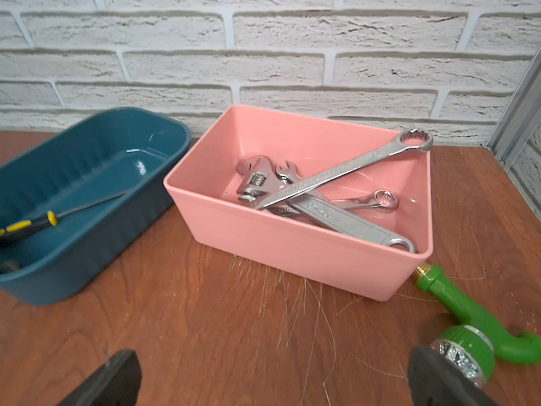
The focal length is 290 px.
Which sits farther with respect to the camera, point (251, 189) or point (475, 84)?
point (475, 84)

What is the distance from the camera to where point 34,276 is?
24.2 cm

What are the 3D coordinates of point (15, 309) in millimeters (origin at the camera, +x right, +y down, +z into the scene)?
(-241, 94, 277)

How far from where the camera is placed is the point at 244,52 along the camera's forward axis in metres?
0.40

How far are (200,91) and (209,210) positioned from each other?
0.826 feet

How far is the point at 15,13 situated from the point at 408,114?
578 mm

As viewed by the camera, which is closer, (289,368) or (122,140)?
(289,368)

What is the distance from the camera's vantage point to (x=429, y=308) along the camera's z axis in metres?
0.25

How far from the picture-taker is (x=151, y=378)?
22.8 centimetres

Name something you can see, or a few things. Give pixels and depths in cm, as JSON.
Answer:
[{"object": "screwdriver", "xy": [28, 225], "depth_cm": 33.8}, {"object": "table", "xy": [191, 350], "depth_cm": 24.1}, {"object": "adjustable wrench", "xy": [327, 214], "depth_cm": 31.2}, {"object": "long wrench", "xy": [341, 173], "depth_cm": 33.4}, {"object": "green hose nozzle", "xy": [471, 322], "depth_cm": 23.2}, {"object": "small wrench", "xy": [367, 201], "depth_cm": 34.8}]

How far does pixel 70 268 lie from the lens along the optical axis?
0.873 feet

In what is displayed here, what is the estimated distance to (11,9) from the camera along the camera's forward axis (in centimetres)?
41.0

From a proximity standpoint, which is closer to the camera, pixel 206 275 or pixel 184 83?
pixel 206 275

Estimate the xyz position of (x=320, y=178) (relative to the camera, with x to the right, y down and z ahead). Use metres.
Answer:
(0.059, -0.027, 0.335)

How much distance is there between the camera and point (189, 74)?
0.43 m

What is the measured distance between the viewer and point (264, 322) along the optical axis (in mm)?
253

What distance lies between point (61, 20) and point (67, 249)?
337 millimetres

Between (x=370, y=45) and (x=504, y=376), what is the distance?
0.36 meters
